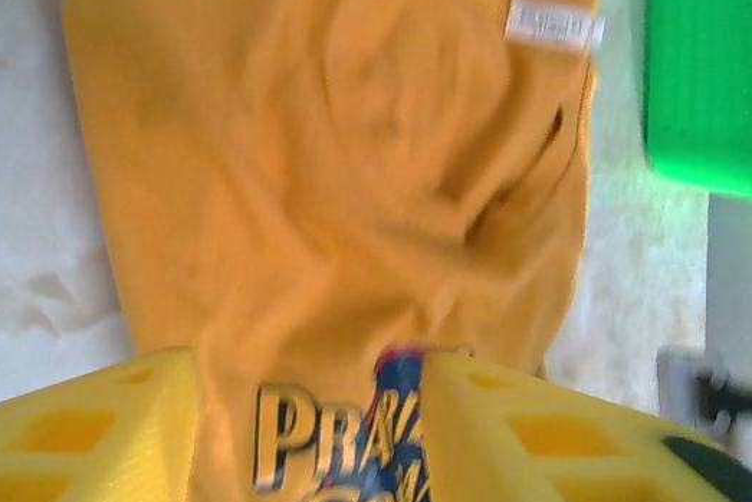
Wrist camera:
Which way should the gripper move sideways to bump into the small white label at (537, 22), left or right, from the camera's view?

right

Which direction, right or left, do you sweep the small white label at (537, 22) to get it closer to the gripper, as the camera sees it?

left

